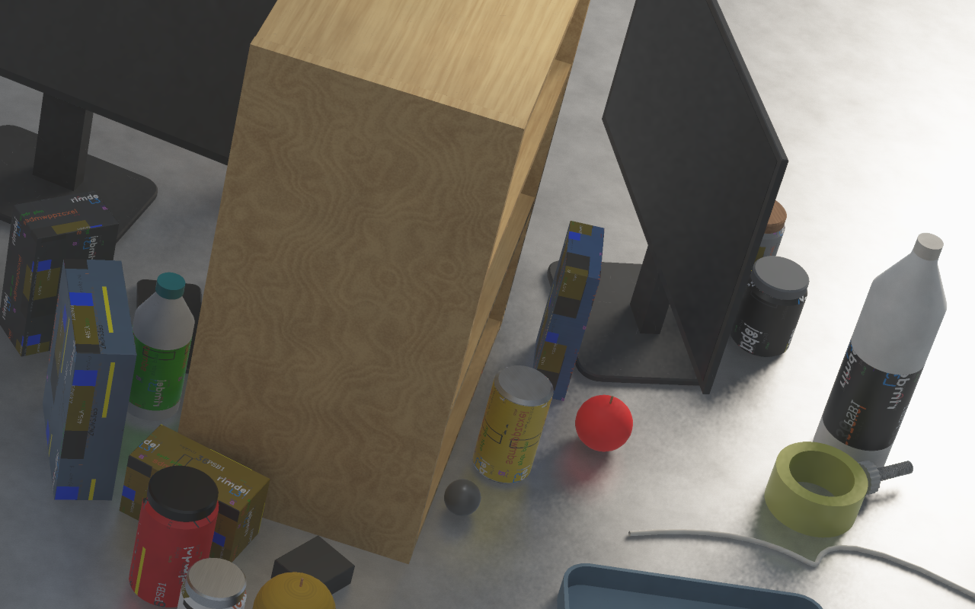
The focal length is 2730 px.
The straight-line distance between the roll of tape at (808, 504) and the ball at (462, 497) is 1.3 feet.
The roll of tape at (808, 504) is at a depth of 9.9 feet.
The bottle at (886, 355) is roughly 0.3 feet across.
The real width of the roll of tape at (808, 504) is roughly 0.3 feet.
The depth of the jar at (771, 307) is 10.6 feet.
